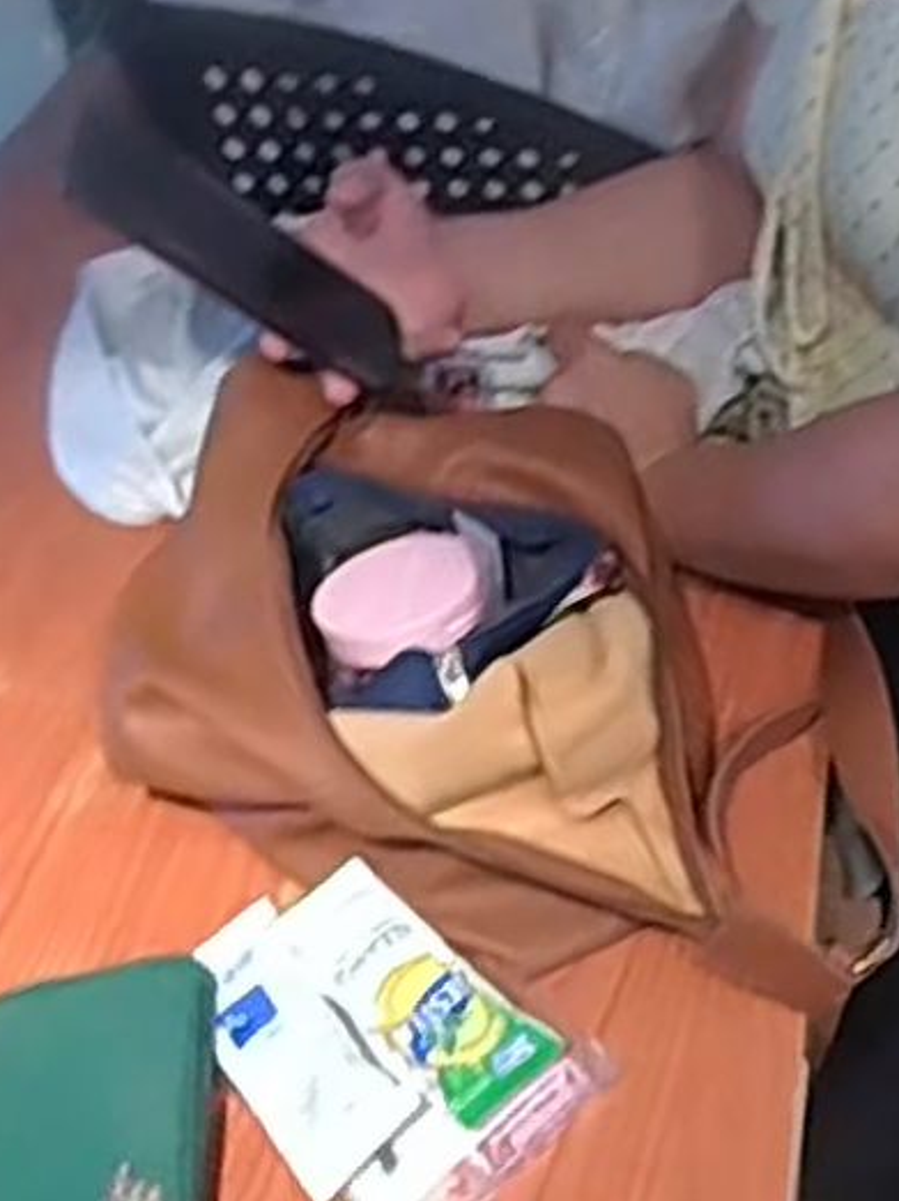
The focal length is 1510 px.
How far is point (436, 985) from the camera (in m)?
0.562
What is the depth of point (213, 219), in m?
0.660
